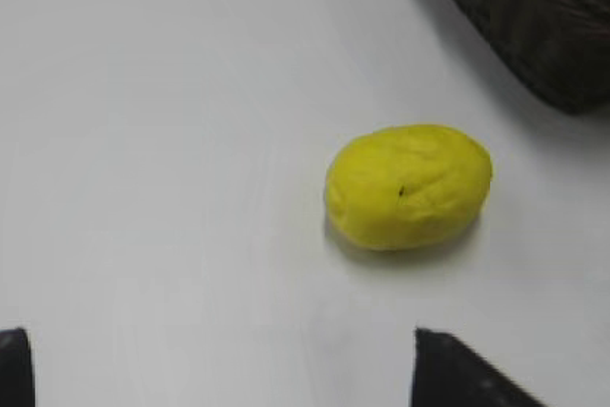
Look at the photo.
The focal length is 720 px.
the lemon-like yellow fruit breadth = 8 cm
